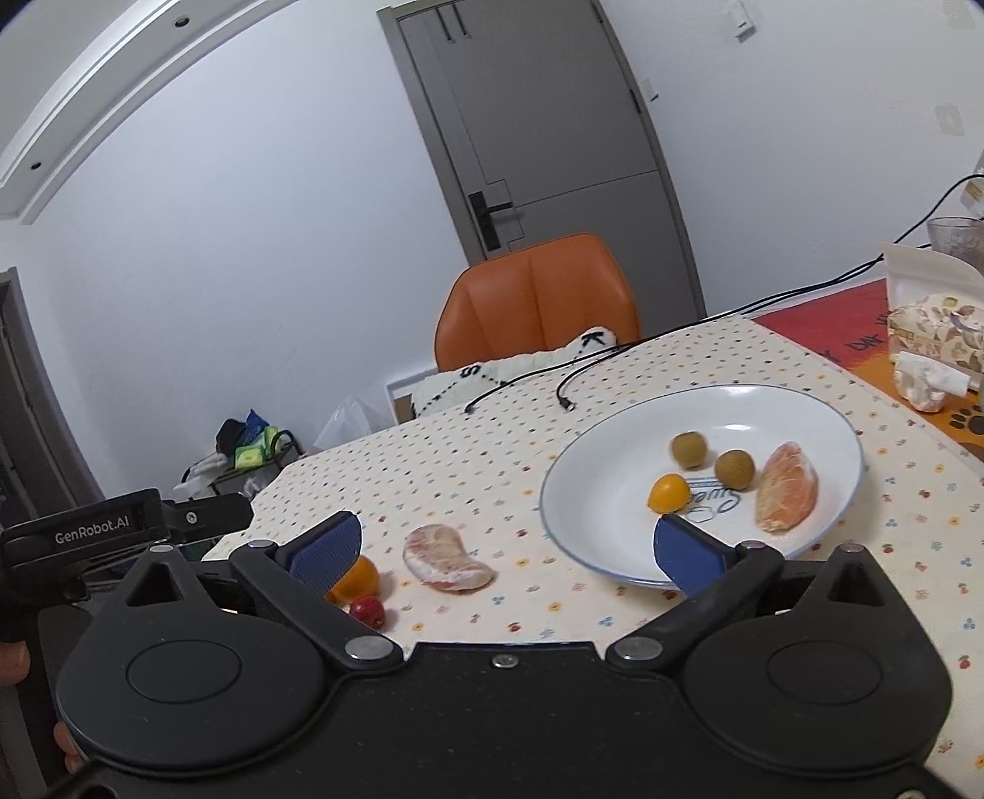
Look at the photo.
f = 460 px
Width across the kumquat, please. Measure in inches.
Just about 1.1 inches.
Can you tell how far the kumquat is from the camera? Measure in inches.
Roughly 10.6 inches.
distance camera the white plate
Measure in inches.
It's 12.6 inches away.
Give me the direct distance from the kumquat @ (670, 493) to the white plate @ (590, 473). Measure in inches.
2.7 inches or so.
